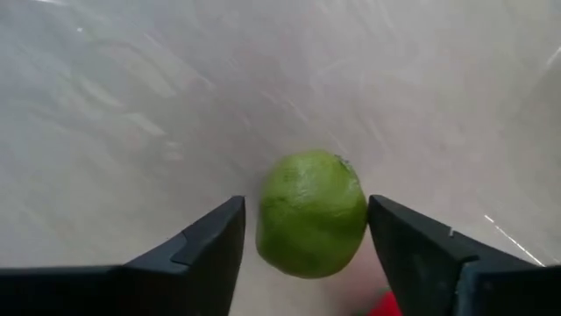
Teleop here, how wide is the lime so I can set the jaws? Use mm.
About 41 mm
